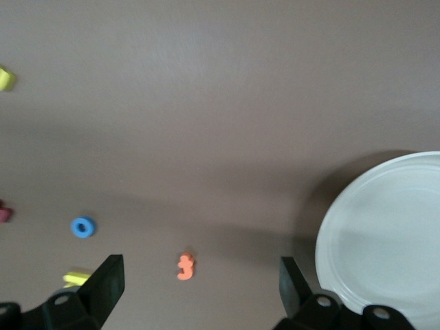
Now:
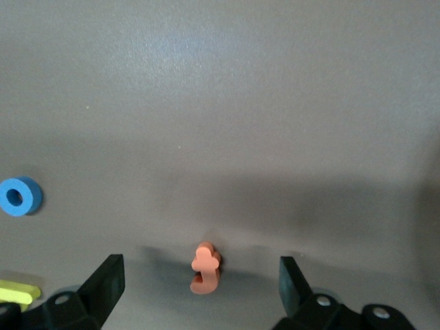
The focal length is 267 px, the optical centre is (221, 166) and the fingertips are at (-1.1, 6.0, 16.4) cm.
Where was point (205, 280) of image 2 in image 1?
[186, 272]
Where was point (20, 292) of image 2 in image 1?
[82, 278]
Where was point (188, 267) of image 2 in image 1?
[176, 265]
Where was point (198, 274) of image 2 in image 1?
[181, 269]
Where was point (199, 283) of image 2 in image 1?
[182, 274]
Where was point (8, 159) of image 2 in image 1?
[75, 207]
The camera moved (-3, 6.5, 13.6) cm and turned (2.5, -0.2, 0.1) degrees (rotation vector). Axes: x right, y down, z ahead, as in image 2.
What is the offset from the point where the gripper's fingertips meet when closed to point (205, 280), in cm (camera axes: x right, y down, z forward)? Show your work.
Match in image 1: (186, 272)
Lens distortion: small, but there's too little parallax to triangulate reliably
Estimated depth ≈ 16.0 cm
Right of the camera = (x − centre x) × depth ÷ focal length = (205 − 221) × 16.0 ÷ 267 = -1.0 cm
Down from the camera = (y − centre y) × depth ÷ focal length = (280 − 166) × 16.0 ÷ 267 = 6.8 cm
From the fingertips = (right, down, depth) − fingertips = (-1.0, 6.8, 16.0) − (-1.1, 6.0, 16.4) = (0.1, 0.8, -0.4) cm
Is that point where the fingertips would close? yes
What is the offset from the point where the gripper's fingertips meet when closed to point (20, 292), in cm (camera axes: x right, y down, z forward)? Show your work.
Match in image 1: (82, 278)
Lens distortion: small
Corrected for the turn = (82, 278) rotated by (-2.5, 0.2, -0.1) degrees = (81, 292)
Shift in x = 81 − 20 = 61 px
Pixels from centre = 81 − 221 = -140 px
Depth = (focal length × move right − pixels from centre × move ahead) ÷ shift = (267 × (-3) − (-140) × 13.6) ÷ 61 = (-801 − (-1904)) ÷ 61 = 1103 ÷ 61 = 18.1 cm
Right of the camera ≈ -13.8 cm
Down from the camera ≈ 8.6 cm
From the fingertips = (right, down, depth) − fingertips = (-13.8, 8.6, 18.1) − (-1.1, 6.0, 16.4) = (-12.7, 2.6, 1.7) cm
Is that point where the fingertips would close? no
